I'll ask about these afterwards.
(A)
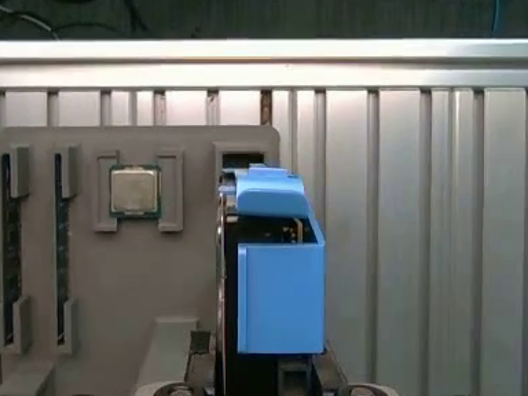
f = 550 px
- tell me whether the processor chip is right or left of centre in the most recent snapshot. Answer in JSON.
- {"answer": "left"}
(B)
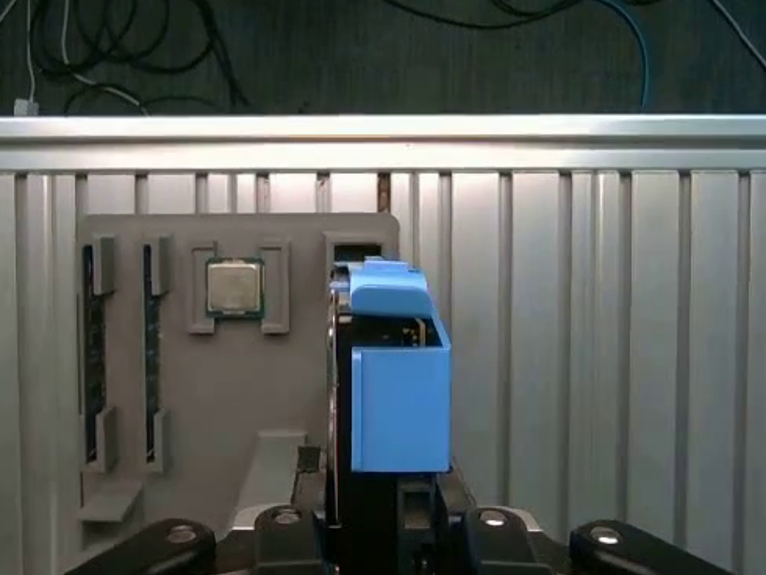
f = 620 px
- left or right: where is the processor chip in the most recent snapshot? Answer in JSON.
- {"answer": "left"}
